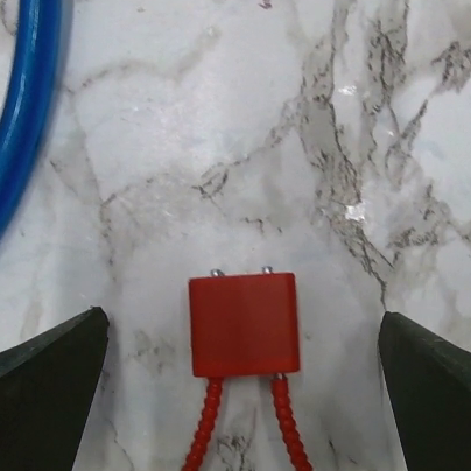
claw tip to the small red block distance: 0.4 in
